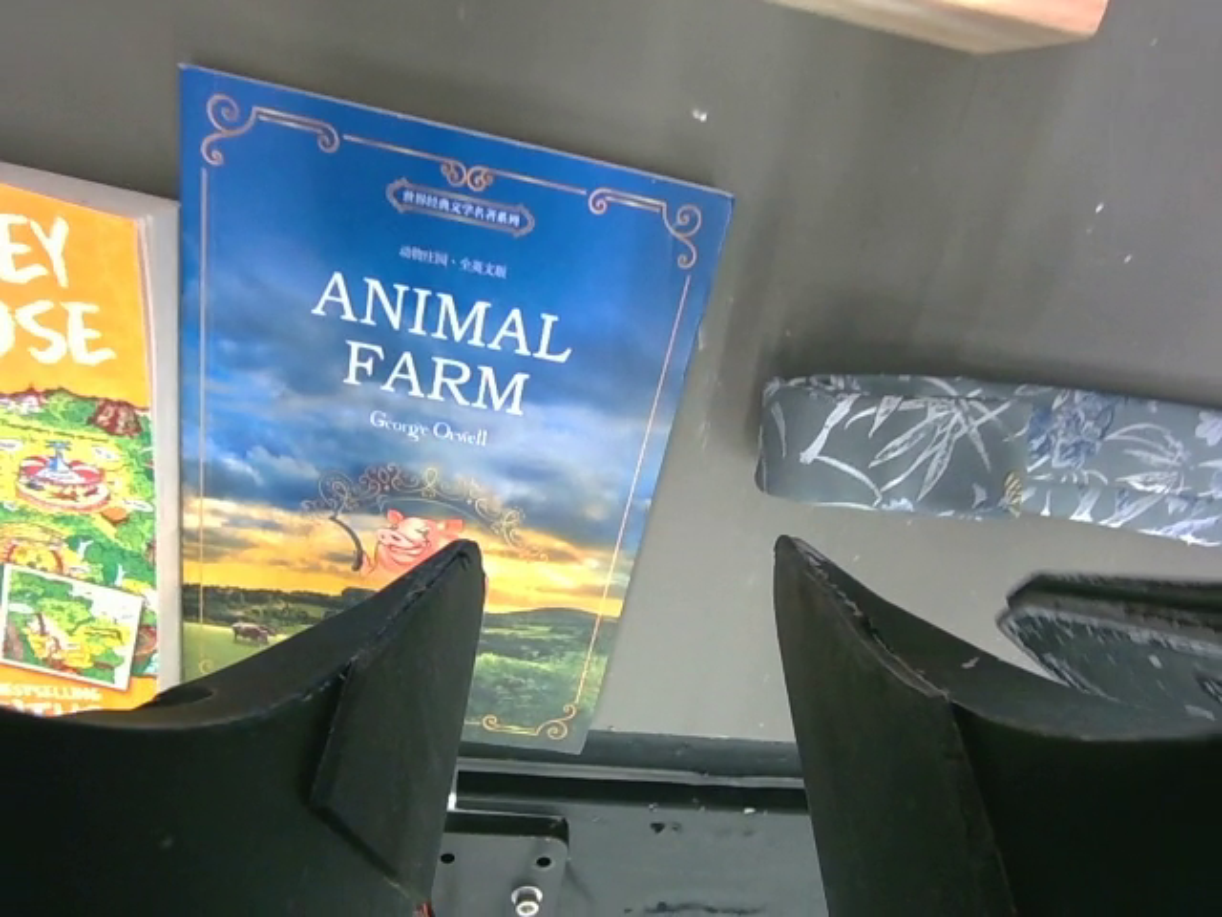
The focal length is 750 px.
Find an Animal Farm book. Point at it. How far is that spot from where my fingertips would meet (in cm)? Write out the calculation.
Where the fingertips would meet: pixel (625, 556), depth: about 14.9 cm
Animal Farm book: pixel (443, 319), depth: about 21.5 cm
Forward = object depth - fingertip depth = 21.5 - 14.9 = 6.6 cm
Right of the fingertips: about -5.2 cm
Down from the fingertips: about -5.9 cm
Total distance = sqrt(forward^2 + right^2 + down^2) = sqrt(6.6^2 + (-5.2)^2 + (-5.9)^2) = 10.3 cm
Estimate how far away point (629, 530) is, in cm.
25.0
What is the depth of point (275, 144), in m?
0.19
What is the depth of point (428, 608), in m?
0.11
